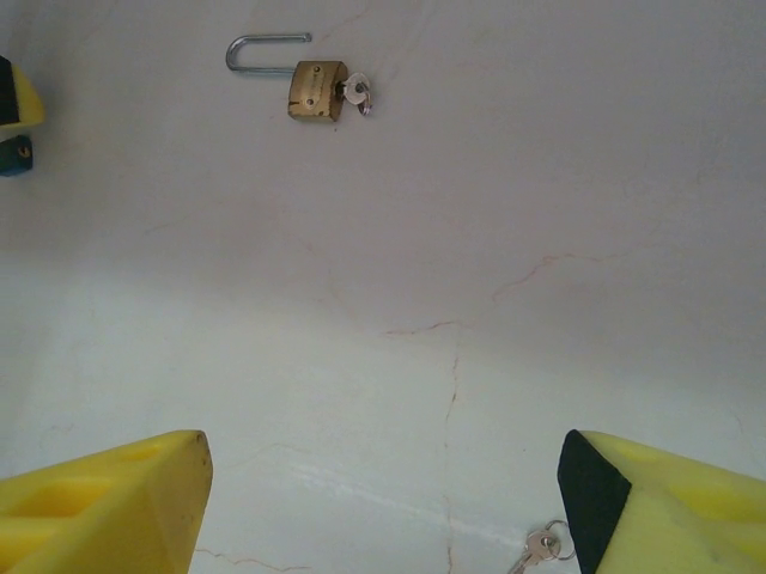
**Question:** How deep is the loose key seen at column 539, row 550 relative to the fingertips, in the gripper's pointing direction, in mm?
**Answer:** ~63 millimeters

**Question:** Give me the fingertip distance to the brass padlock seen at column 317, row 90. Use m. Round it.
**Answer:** ~0.20 meters

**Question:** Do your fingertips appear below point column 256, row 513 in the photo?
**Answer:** no

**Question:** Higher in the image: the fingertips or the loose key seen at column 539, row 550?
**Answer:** the fingertips

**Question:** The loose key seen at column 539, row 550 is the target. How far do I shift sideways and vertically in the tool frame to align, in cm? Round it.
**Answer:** right by 7 centimeters; down by 12 centimeters

